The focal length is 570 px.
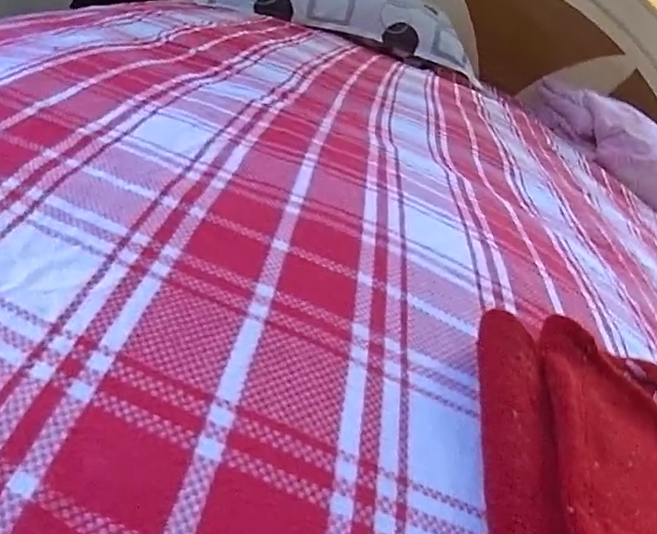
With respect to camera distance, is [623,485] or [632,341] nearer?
[623,485]

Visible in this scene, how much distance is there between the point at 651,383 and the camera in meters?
0.263

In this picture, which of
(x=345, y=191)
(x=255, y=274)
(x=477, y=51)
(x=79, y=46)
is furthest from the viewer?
(x=477, y=51)

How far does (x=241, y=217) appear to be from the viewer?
268 mm

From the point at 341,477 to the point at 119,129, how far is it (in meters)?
0.247

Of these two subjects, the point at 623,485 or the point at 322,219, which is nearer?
the point at 623,485

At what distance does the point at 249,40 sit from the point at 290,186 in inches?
19.65

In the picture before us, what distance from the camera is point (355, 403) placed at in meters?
0.187

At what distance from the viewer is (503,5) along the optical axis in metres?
1.421

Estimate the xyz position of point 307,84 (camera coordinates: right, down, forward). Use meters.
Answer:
(-0.018, -0.207, 0.612)

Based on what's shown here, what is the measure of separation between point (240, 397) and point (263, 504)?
1.55 inches

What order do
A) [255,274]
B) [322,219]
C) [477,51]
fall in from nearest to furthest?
[255,274] < [322,219] < [477,51]

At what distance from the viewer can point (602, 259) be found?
0.516 metres

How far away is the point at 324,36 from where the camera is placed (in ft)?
3.430

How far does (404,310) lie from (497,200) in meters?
0.269

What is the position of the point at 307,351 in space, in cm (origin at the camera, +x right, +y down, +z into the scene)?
(-0.8, 3.0, 20.1)

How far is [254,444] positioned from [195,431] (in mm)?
18

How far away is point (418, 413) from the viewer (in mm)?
196

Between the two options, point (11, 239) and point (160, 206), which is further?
point (160, 206)

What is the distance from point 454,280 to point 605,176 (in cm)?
90.5

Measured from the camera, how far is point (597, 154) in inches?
43.59

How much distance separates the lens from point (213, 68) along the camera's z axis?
529mm

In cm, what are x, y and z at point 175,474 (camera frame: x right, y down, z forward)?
(-4.0, 5.4, 13.6)
